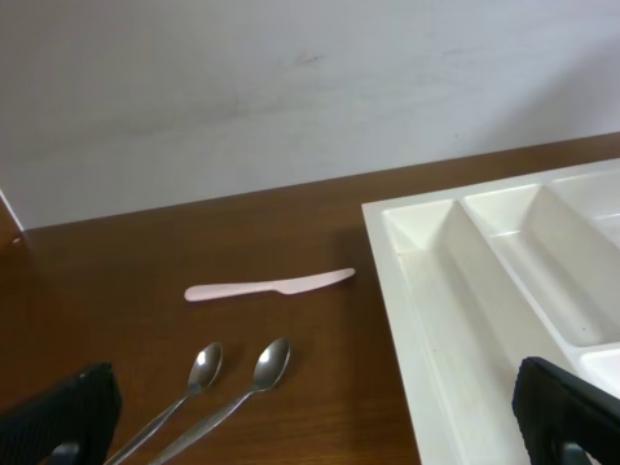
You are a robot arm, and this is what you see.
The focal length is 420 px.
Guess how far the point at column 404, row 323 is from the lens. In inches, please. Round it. Around 11in.
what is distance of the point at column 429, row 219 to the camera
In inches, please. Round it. Around 16in.
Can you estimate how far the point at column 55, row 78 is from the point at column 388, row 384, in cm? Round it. Around 60cm.
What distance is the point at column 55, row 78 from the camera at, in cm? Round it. Around 59cm.
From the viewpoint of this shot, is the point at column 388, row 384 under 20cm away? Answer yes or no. No.
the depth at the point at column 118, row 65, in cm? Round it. Around 57cm.
